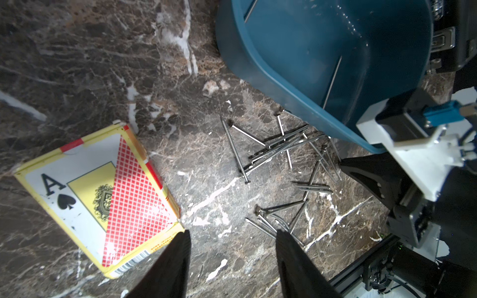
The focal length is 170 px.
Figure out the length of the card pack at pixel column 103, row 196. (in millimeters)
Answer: 102 mm.
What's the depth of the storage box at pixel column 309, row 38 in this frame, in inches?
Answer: 7.8 in.
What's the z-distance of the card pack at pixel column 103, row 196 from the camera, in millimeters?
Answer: 123 mm.
